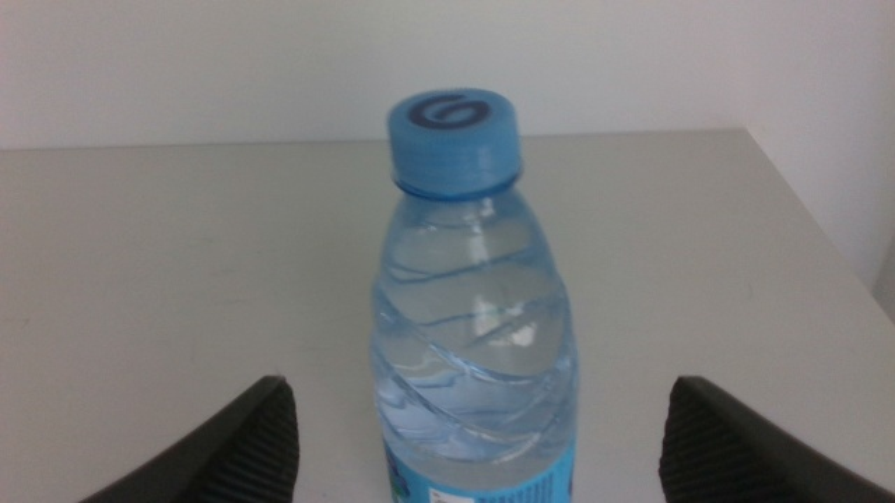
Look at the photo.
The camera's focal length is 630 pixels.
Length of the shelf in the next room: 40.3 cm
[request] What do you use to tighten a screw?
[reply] A screwdriver
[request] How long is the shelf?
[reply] 40.3 cm
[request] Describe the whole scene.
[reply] A transparent plastic bottle with a blue cap and a blue label stands upright on a plain greyish surface. Behind the surface is a pale, bare wall. Two black gripper fingers reach in from the bottom left and bottom right.
[request] Is the fingertip distance to the bottle near <476, 315> shorter than 80 millimeters?
[reply] Yes.
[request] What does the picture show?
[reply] A clear plastic water bottle with a blue cap stands on a plain surface between two dark gripper fingers.
